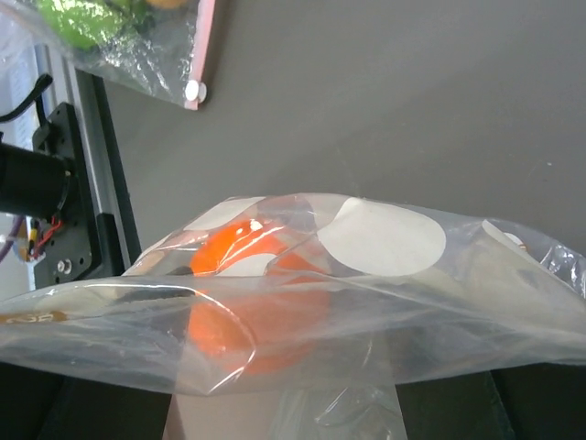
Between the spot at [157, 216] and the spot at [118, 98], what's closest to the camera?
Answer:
The spot at [157, 216]
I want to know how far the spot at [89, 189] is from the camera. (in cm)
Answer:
34 centimeters
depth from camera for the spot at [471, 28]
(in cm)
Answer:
19 centimeters
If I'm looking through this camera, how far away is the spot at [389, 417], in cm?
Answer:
18 centimeters
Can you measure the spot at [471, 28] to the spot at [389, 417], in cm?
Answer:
21 centimeters
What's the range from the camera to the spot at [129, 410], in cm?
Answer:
9 centimeters
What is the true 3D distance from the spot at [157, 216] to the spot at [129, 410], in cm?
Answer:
23 centimeters
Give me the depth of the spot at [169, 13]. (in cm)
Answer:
29 centimeters
